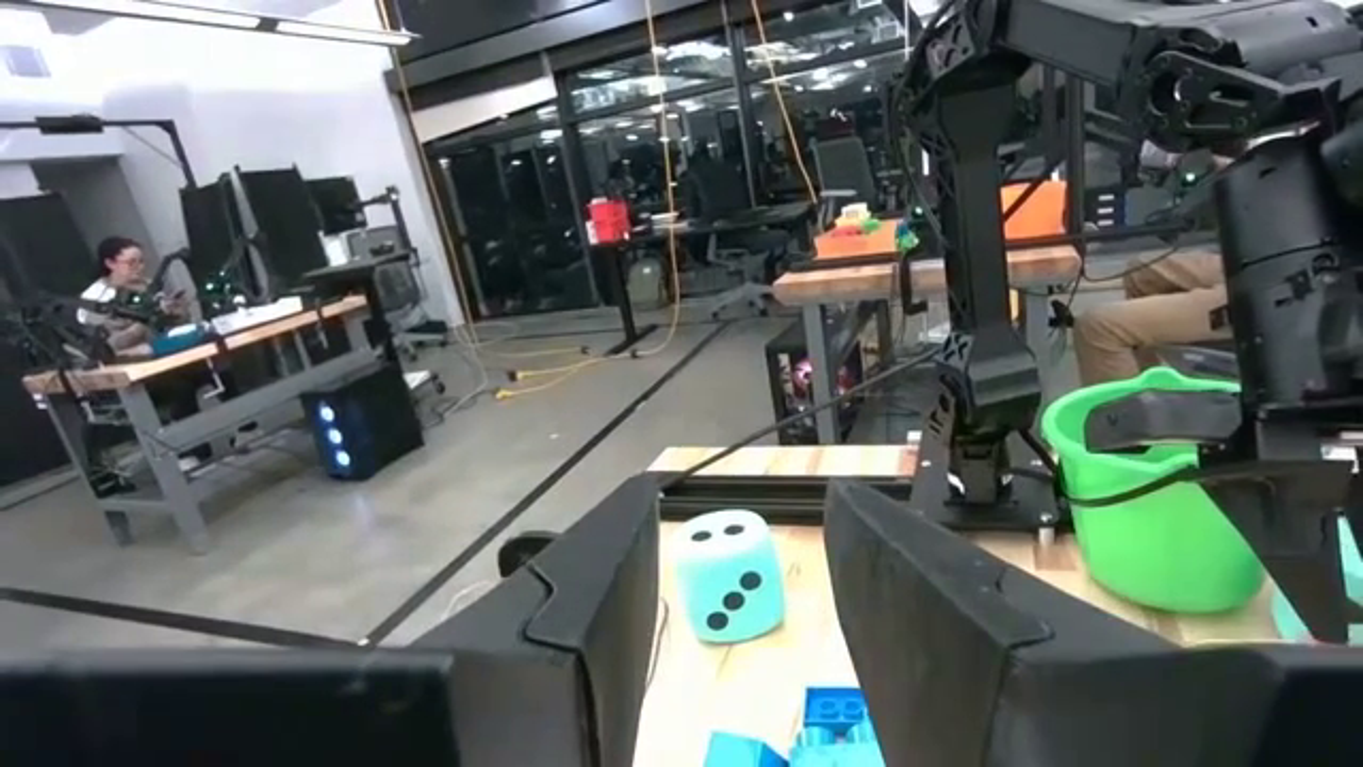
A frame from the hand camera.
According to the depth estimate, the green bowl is 45.0 centimetres from the camera.
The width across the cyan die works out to 8.3 centimetres.
